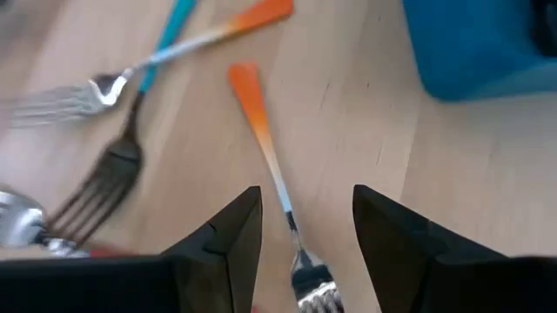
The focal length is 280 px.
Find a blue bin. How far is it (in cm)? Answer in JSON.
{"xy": [482, 61], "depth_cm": 12.7}
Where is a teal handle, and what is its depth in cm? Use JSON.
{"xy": [177, 16], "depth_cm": 17.8}
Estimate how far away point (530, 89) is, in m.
0.155
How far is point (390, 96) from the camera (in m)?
0.173
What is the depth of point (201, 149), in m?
0.166
